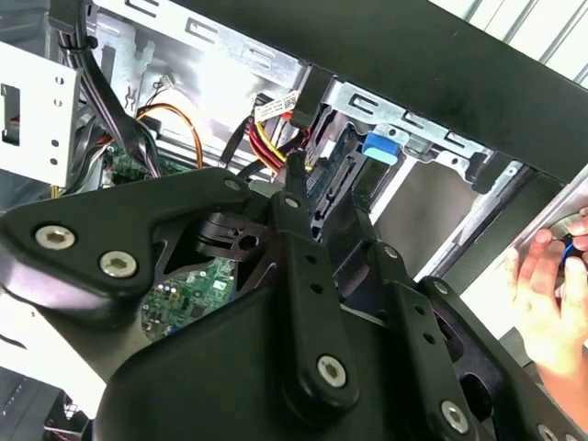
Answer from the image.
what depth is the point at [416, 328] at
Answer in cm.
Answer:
approximately 8.5 cm
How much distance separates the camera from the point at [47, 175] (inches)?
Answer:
approximately 6.9 in
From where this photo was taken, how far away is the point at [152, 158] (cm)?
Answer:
approximately 25.5 cm
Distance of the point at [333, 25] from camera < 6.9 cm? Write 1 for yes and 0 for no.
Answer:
0
